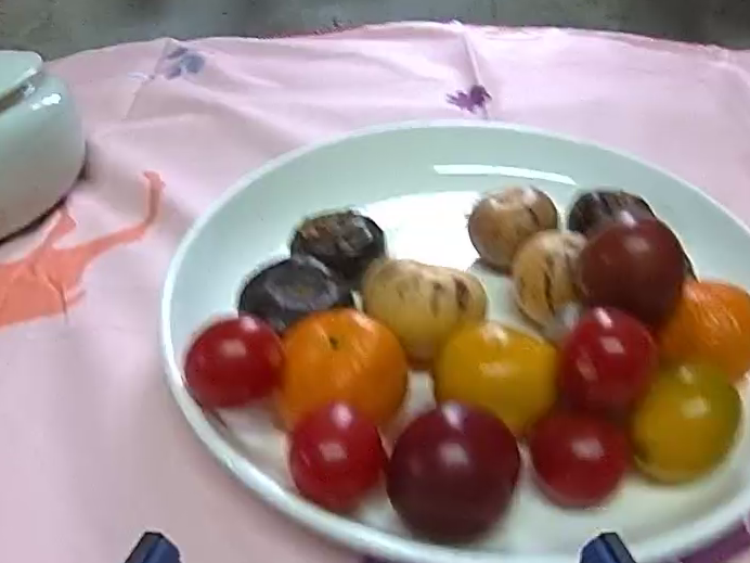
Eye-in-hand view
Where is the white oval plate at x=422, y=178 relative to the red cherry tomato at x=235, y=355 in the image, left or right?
right
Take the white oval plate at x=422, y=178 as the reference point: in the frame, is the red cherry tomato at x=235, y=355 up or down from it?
down
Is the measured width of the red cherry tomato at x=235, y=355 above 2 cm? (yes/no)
yes
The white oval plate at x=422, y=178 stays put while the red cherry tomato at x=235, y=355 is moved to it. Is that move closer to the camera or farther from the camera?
farther
